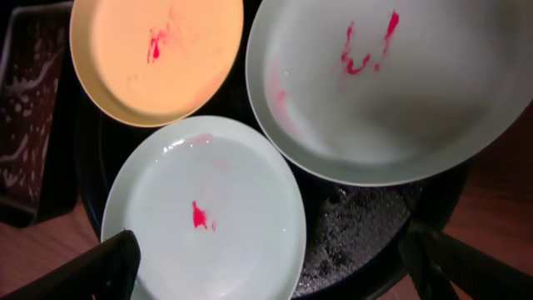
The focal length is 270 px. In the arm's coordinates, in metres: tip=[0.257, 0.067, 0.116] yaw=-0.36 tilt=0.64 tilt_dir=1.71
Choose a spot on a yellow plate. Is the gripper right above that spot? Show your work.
Yellow plate: pixel (158, 57)
Spot straight below the gripper: (317, 212)
Gap right in the picture ≈ -0.146 m
Gap up in the picture ≈ 0.142 m
Picture right, in the arm's axes = (cos(yaw), sin(yaw)) = (cos(-0.36), sin(-0.36)) = (0.936, -0.352)
Picture up, in the arm's axes = (-sin(yaw), cos(yaw)) = (0.352, 0.936)
Move = gap right * picture right + gap up * picture up = -0.146 * (0.936, -0.352) + 0.142 * (0.352, 0.936) = (-0.087, 0.184) m
New position = tip + move = (0.257, 0.067) + (-0.087, 0.184) = (0.170, 0.251) m
Length of the move = sqrt((-0.087)^2 + 0.184^2) = 0.204 m
Lined up (within 0.02 m)? 0.204 >= 0.02, so no
